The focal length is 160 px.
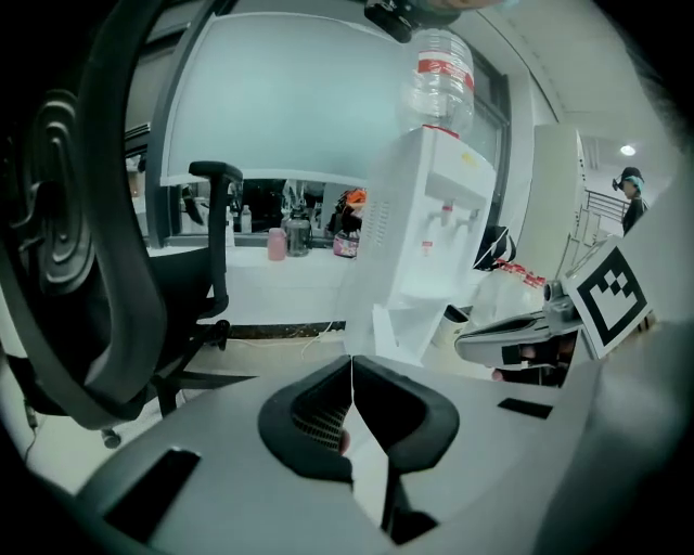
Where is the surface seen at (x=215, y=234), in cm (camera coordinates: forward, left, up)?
(28.1, 27.7, 8.6)

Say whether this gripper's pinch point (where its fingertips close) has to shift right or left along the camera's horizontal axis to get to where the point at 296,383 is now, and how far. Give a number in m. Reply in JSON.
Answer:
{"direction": "left", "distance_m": 0.034}

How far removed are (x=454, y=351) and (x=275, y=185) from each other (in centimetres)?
138.0

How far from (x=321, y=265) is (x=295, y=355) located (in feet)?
1.350

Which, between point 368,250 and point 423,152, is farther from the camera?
point 368,250

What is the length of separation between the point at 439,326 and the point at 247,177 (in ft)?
4.194

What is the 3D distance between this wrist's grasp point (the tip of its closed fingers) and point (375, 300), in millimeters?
357

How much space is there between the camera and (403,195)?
32.9 cm

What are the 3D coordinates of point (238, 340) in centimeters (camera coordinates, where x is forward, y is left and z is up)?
(65.9, 52.2, -30.9)

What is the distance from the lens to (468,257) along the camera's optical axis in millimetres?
428

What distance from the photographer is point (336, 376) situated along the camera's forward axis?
84 mm

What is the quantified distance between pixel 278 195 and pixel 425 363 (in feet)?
3.987

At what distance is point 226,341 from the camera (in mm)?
627

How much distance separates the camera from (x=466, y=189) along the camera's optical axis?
320 millimetres

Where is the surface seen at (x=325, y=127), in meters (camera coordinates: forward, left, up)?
(0.685, 0.118, 0.787)

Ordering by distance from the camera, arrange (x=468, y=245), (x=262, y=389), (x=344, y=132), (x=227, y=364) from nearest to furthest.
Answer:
1. (x=262, y=389)
2. (x=468, y=245)
3. (x=227, y=364)
4. (x=344, y=132)

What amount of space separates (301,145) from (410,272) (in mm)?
834

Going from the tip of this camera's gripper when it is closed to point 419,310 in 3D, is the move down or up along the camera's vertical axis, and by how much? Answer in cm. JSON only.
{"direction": "down", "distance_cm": 8.6}

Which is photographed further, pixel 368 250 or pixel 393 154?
pixel 368 250

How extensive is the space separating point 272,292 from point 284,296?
0.173 feet

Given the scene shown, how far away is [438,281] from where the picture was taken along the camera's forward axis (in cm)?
45.8

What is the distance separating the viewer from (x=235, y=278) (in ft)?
1.873

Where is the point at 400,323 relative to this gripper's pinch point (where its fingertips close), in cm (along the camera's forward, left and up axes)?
(60.9, -23.4, -16.8)

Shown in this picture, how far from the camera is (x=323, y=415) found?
7.4 centimetres

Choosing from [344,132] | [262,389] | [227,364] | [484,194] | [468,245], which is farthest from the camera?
[344,132]

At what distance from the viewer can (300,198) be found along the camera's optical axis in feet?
2.863

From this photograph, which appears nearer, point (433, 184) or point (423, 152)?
point (423, 152)
